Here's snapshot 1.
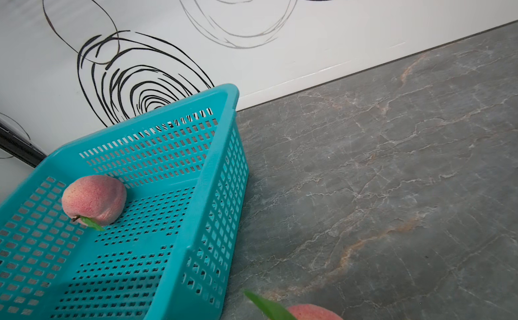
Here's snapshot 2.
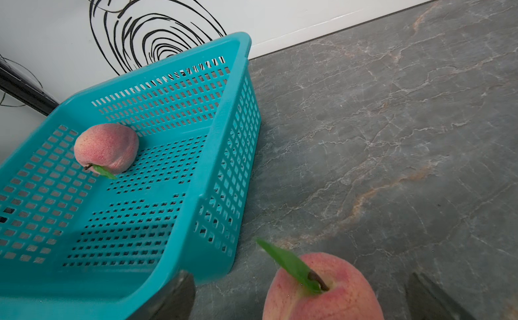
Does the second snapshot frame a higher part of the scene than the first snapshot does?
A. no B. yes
A. no
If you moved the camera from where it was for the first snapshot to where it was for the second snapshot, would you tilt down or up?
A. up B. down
B. down
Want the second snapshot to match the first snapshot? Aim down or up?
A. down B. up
B. up
